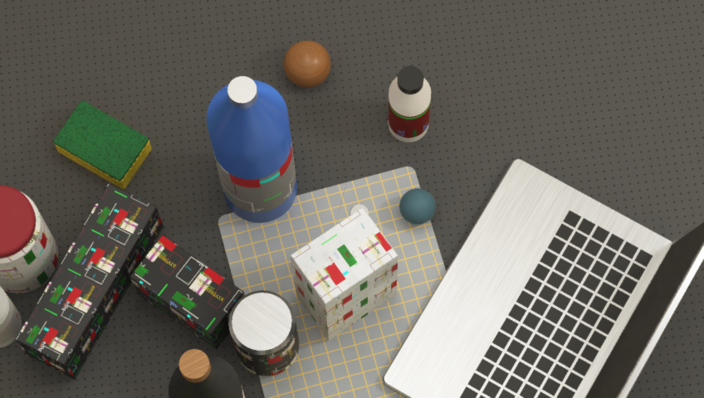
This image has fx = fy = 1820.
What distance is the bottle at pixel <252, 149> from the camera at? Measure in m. 1.94
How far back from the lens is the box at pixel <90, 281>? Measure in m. 2.07
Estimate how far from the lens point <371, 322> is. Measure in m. 2.12
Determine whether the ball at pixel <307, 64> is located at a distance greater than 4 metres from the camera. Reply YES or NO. NO
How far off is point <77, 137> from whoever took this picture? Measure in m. 2.17
